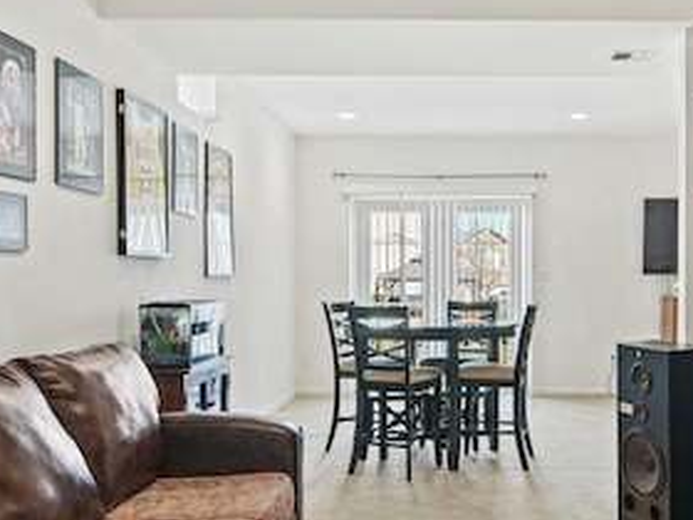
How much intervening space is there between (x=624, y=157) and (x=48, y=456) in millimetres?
6396

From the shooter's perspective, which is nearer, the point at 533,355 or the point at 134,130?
the point at 134,130

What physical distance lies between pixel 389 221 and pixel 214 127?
2774mm

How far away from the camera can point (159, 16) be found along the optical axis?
3.61 meters

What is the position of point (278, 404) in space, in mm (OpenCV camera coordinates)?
(-567, 1291, 6859)

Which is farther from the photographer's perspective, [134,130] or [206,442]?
[134,130]

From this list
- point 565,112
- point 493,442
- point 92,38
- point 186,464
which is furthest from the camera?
point 565,112

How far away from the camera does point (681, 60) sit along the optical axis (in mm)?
3524

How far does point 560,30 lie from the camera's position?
3.43 meters

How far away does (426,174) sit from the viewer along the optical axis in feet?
24.7

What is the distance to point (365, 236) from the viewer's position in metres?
7.63

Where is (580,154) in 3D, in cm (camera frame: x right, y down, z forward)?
(233, -103, 736)

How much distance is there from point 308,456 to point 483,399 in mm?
1457

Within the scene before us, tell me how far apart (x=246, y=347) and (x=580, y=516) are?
2.97 m

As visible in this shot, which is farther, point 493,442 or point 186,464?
point 493,442

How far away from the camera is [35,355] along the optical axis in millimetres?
2969

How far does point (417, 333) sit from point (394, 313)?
0.18 meters

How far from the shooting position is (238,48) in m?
3.97

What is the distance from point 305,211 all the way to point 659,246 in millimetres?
3484

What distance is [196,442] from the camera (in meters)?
2.98

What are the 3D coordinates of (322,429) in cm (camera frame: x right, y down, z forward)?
(-15, 130, 587)

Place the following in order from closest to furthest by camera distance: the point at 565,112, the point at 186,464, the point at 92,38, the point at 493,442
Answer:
the point at 186,464 < the point at 92,38 < the point at 493,442 < the point at 565,112

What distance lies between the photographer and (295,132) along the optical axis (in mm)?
7479
